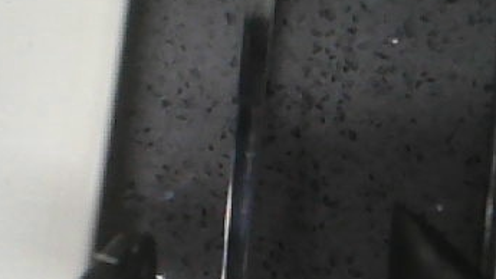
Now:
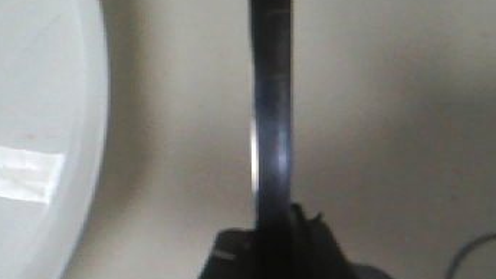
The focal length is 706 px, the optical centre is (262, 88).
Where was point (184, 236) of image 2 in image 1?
out of view
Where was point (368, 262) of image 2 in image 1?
out of view
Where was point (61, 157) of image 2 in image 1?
out of view
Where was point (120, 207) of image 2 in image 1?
out of view
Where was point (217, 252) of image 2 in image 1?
on the gripper
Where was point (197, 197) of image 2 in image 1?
out of view
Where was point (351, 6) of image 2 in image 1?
out of view
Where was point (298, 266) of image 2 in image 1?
on the gripper
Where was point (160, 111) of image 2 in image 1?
out of view
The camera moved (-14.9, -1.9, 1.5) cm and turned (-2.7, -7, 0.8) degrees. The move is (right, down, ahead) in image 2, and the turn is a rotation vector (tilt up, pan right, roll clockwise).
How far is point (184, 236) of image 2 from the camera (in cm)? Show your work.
Same point in image 1: out of view, so can't triangulate
Estimated depth ≈ 18.6 cm
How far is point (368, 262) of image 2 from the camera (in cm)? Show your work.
Same point in image 1: out of view, so can't triangulate
Estimated depth ≈ 18.1 cm
